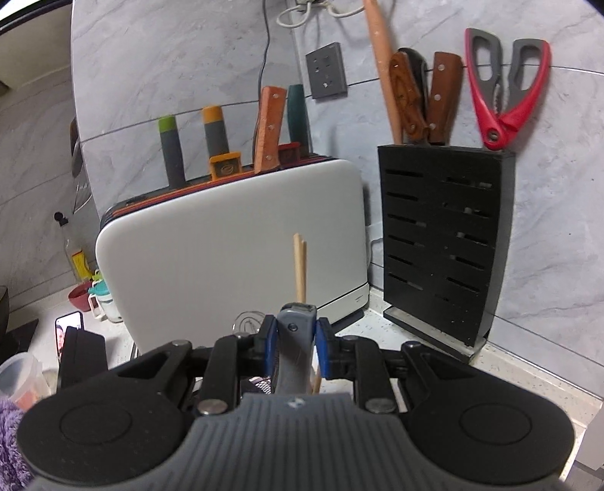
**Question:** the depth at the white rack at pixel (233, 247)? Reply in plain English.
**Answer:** The camera sees the white rack at pixel (233, 247) at a depth of 327 millimeters.

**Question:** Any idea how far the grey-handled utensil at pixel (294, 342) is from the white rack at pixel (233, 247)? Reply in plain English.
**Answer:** The grey-handled utensil at pixel (294, 342) and the white rack at pixel (233, 247) are 213 millimeters apart.

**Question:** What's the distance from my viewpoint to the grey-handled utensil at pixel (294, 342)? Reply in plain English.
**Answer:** Relative to the camera, the grey-handled utensil at pixel (294, 342) sits at a depth of 133 millimeters.

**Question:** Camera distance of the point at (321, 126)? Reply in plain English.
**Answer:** The range from the camera to the point at (321, 126) is 475 millimeters.

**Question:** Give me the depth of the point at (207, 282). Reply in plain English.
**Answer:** The estimated depth of the point at (207, 282) from the camera is 318 millimeters.

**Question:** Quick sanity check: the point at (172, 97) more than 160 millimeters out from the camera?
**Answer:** yep

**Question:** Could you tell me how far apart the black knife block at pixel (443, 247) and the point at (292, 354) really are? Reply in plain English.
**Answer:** The point at (292, 354) lies at a distance from the black knife block at pixel (443, 247) of about 233 millimeters.

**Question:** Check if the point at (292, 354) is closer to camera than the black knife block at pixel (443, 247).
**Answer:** yep

